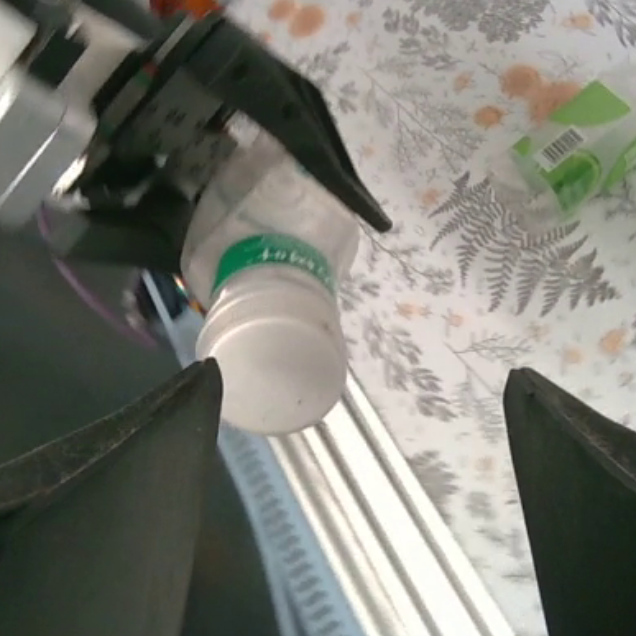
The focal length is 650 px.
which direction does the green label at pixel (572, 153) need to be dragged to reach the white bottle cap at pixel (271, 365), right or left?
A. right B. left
B

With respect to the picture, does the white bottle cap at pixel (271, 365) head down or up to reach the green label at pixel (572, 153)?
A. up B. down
A

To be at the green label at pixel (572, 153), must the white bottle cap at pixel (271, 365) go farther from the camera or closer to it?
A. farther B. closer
A

